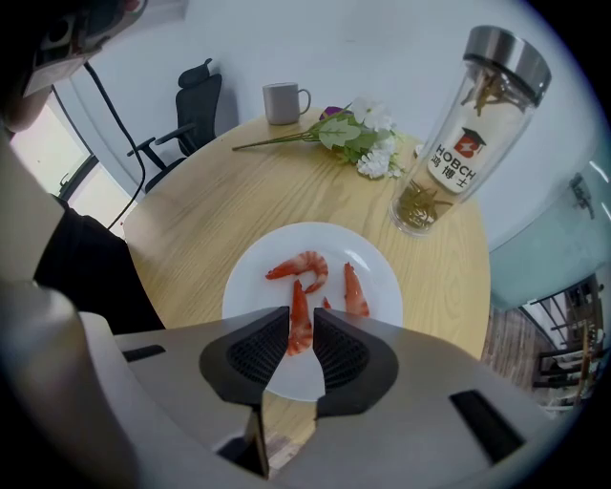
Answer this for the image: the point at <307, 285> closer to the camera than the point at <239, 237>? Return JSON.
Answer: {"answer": true}
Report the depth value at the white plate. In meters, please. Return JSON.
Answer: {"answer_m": 0.119}
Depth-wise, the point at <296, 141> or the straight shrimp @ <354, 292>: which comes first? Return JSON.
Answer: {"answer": "straight shrimp @ <354, 292>"}
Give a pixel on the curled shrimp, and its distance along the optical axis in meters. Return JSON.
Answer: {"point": [304, 267], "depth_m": 0.129}
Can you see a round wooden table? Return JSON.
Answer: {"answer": true}
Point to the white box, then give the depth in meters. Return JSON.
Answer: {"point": null, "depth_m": null}
